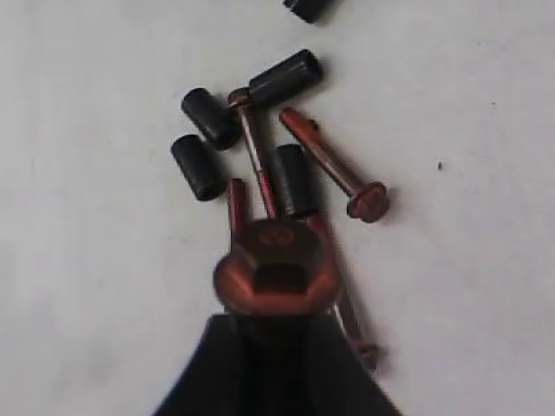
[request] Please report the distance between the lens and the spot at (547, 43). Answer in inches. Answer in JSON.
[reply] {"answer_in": 10.3}
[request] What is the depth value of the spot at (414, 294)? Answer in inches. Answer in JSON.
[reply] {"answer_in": 11.1}
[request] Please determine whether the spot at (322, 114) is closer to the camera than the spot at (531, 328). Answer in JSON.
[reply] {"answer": false}
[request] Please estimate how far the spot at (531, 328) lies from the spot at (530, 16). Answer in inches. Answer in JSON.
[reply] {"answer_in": 4.9}
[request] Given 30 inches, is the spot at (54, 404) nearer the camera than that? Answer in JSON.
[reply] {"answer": true}
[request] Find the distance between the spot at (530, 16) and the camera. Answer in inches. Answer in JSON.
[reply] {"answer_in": 10.5}
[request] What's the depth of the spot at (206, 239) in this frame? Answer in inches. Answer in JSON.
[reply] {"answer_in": 13.6}
